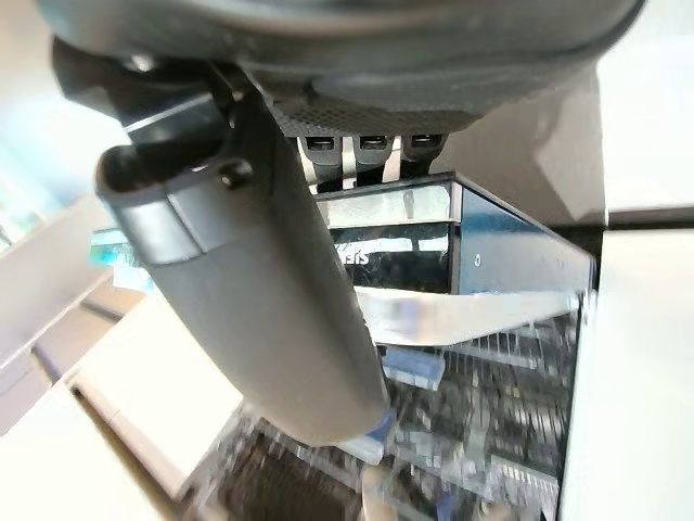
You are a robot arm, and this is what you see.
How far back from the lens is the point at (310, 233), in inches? 2.6
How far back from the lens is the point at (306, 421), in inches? 3.3
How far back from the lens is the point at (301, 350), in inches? 2.8
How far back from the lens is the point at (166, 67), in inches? 2.0
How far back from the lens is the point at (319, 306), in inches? 2.7
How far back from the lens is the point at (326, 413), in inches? 3.3
